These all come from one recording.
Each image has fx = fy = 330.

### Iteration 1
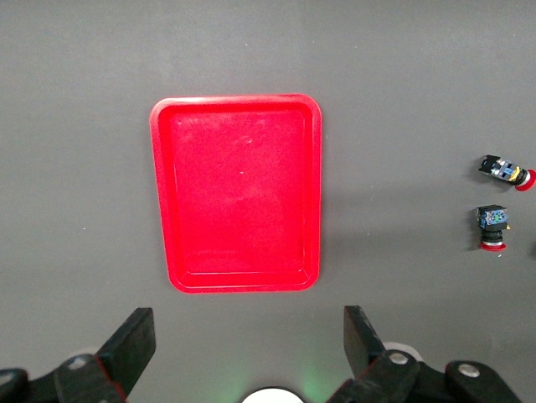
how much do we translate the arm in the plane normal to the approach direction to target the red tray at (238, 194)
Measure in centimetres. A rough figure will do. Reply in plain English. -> Translate 5 cm left and 5 cm up.

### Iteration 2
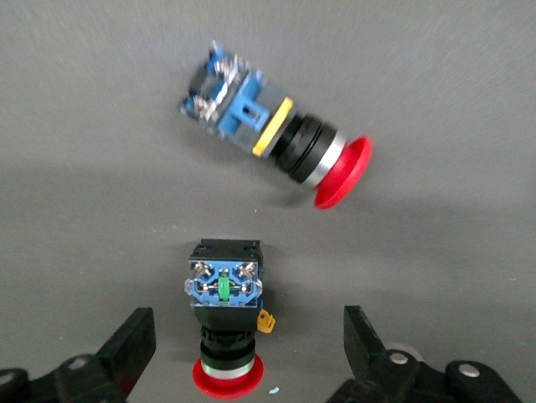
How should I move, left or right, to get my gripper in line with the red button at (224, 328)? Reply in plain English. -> Left, no doubt.
